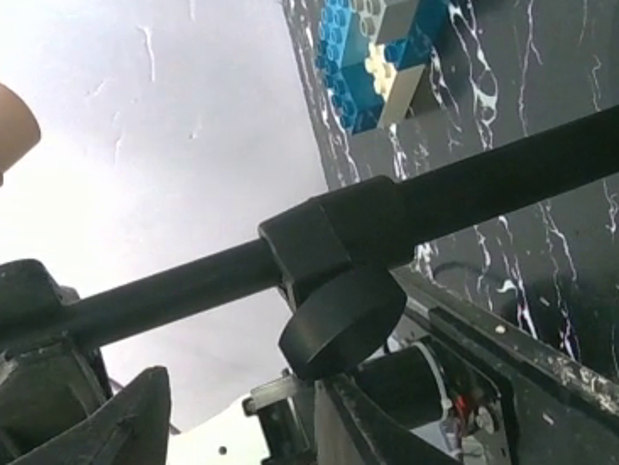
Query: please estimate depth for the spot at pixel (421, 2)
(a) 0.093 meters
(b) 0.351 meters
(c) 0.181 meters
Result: (b) 0.351 meters
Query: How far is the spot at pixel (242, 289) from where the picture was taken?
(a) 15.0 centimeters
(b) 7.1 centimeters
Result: (a) 15.0 centimeters
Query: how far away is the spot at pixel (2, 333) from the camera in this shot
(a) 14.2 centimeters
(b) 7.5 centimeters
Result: (a) 14.2 centimeters
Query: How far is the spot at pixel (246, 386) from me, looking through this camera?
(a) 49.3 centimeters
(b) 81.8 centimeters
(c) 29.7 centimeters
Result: (b) 81.8 centimeters
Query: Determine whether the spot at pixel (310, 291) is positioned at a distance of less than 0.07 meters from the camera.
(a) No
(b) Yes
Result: (a) No
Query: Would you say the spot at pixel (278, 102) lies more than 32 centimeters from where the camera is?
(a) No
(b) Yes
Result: (b) Yes
